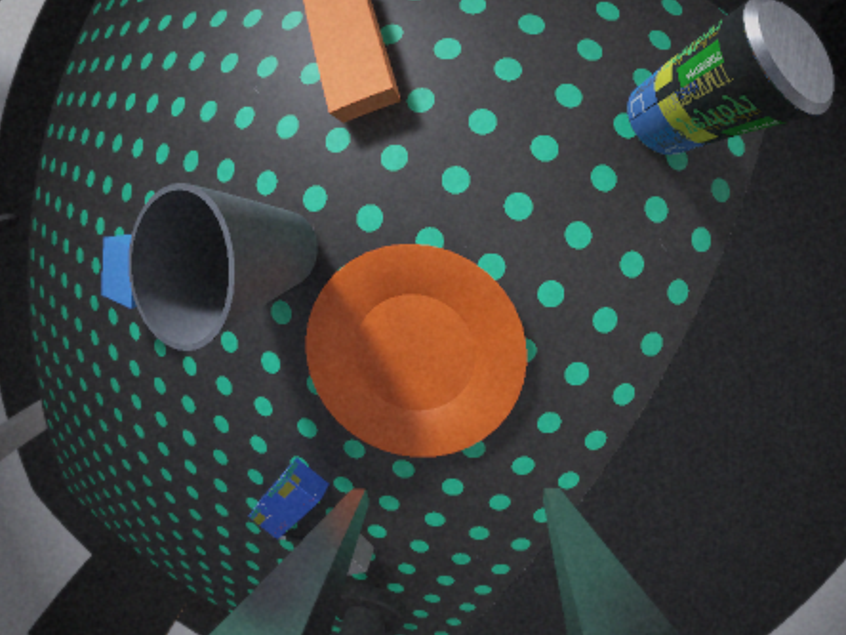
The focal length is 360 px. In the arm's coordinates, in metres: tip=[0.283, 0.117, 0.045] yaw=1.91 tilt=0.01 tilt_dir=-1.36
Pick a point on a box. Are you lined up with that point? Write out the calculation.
Box: pixel (288, 498)
Spot straight below the gripper: (466, 364)
Gap right in the image ≈ -0.152 m
Gap up in the image ≈ -0.111 m
Image right, in the arm's axes = (cos(yaw), sin(yaw)) = (cos(1.91), sin(1.91)) = (-0.333, 0.943)
Image up, in the arm's axes = (-sin(yaw), cos(yaw)) = (-0.943, -0.333)
Move = gap right * image right + gap up * image up = -0.152 * (-0.333, 0.943) + (-0.111) * (-0.943, -0.333) = (0.155, -0.106) m
Target = tip + move = (0.283, 0.117) + (0.155, -0.106) = (0.438, 0.011) m
Length of the move = sqrt(0.155^2 + (-0.106)^2) = 0.188 m
Lined up (within 0.02 m)? 0.188 >= 0.02, so no
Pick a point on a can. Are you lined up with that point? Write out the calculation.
Can: pixel (734, 81)
Spot straight below the gripper: (466, 364)
Gap right in the image ≈ 0.115 m
Gap up in the image ≈ 0.154 m
Image right, in the arm's axes = (cos(yaw), sin(yaw)) = (cos(1.91), sin(1.91)) = (-0.333, 0.943)
Image up, in the arm's axes = (-sin(yaw), cos(yaw)) = (-0.943, -0.333)
Move = gap right * image right + gap up * image up = 0.115 * (-0.333, 0.943) + 0.154 * (-0.943, -0.333) = (-0.184, 0.057) m
Target = tip + move = (0.283, 0.117) + (-0.184, 0.057) = (0.099, 0.174) m
Length of the move = sqrt((-0.184)^2 + 0.057^2) = 0.193 m
Lined up (within 0.02 m)? 0.193 >= 0.02, so no
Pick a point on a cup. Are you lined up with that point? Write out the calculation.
Cup: pixel (197, 262)
Spot straight below the gripper: (466, 364)
Gap right in the image ≈ -0.154 m
Gap up in the image ≈ 0.086 m
Image right, in the arm's axes = (cos(yaw), sin(yaw)) = (cos(1.91), sin(1.91)) = (-0.333, 0.943)
Image up, in the arm's axes = (-sin(yaw), cos(yaw)) = (-0.943, -0.333)
Move = gap right * image right + gap up * image up = -0.154 * (-0.333, 0.943) + 0.086 * (-0.943, -0.333) = (-0.030, -0.174) m
Target = tip + move = (0.283, 0.117) + (-0.030, -0.174) = (0.253, -0.057) m
Length of the move = sqrt((-0.030)^2 + (-0.174)^2) = 0.177 m
Lined up (within 0.02 m)? 0.177 >= 0.02, so no
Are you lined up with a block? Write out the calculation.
Block: pixel (349, 50)
Spot straight below the gripper: (466, 364)
Gap right in the image ≈ -0.063 m
Gap up in the image ≈ 0.209 m
Image right, in the arm's axes = (cos(yaw), sin(yaw)) = (cos(1.91), sin(1.91)) = (-0.333, 0.943)
Image up, in the arm's axes = (-sin(yaw), cos(yaw)) = (-0.943, -0.333)
Move = gap right * image right + gap up * image up = -0.063 * (-0.333, 0.943) + 0.209 * (-0.943, -0.333) = (-0.176, -0.129) m
Target = tip + move = (0.283, 0.117) + (-0.176, -0.129) = (0.107, -0.012) m
Length of the move = sqrt((-0.176)^2 + (-0.129)^2) = 0.218 m
Lined up (within 0.02 m)? 0.218 >= 0.02, so no
